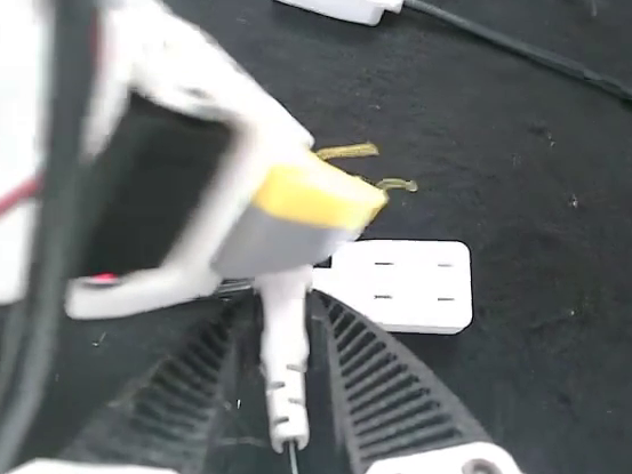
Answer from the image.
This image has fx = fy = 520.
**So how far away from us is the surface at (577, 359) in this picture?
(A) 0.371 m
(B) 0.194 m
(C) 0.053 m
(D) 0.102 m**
B

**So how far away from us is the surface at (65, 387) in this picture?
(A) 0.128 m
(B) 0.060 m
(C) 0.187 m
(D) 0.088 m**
C

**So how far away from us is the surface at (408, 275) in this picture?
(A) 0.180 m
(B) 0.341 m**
A

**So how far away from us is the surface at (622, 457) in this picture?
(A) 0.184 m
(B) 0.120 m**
A

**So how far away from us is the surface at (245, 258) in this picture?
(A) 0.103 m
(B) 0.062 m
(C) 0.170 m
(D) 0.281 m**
A

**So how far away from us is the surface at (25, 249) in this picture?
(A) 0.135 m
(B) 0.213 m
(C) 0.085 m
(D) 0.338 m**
C

